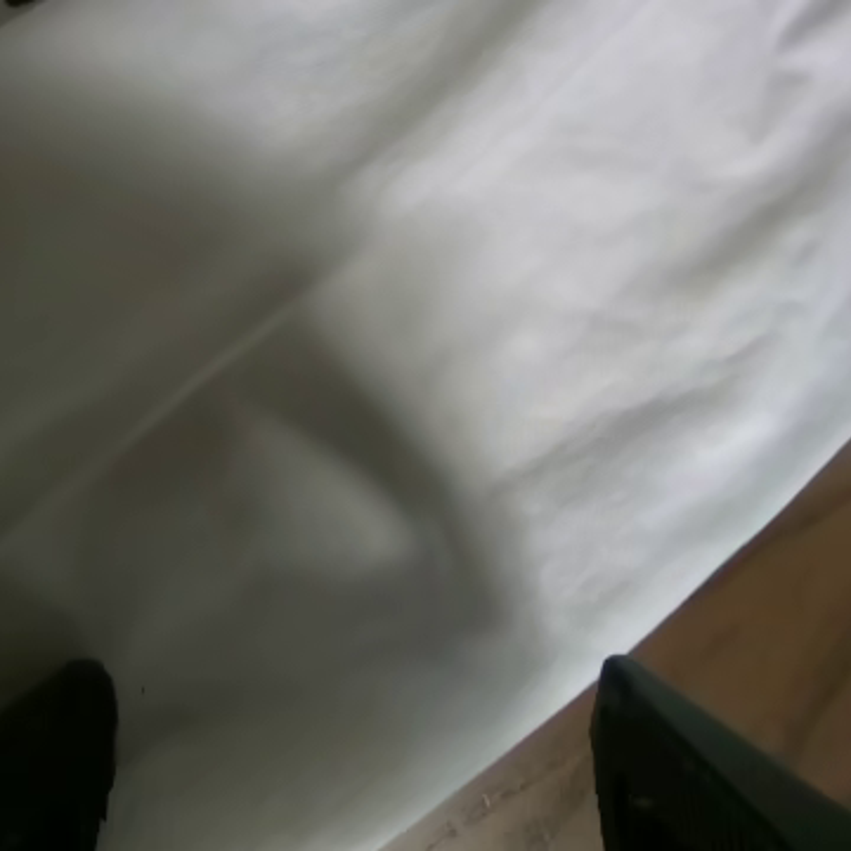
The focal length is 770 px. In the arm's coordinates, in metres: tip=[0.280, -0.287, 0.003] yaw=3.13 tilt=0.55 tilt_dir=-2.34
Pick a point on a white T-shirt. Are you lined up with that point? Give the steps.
White T-shirt: at (400, 282)
Going straight down, the gripper lands at: (290, 662)
Offset right in the picture ≈ 0.015 m
Offset up in the picture ≈ 0.053 m
Picture right, in the arm's axes = (cos(yaw), sin(yaw)) = (cos(3.13), sin(3.13)) = (-1.000, 0.012)
Picture up, in the arm's axes = (-sin(yaw), cos(yaw)) = (-0.012, -1.000)
Move = offset right × picture right + offset up × picture up = 0.015 × (-1.000, 0.012) + 0.053 × (-0.012, -1.000) = (-0.016, -0.053) m
Goal = tip + move = (0.280, -0.287) + (-0.016, -0.053) = (0.264, -0.340) m
Length of the move = √((-0.016)² + (-0.053)²) = 0.055 m
Lined up (within 0.02 m)? 0.055 ≥ 0.02, so no
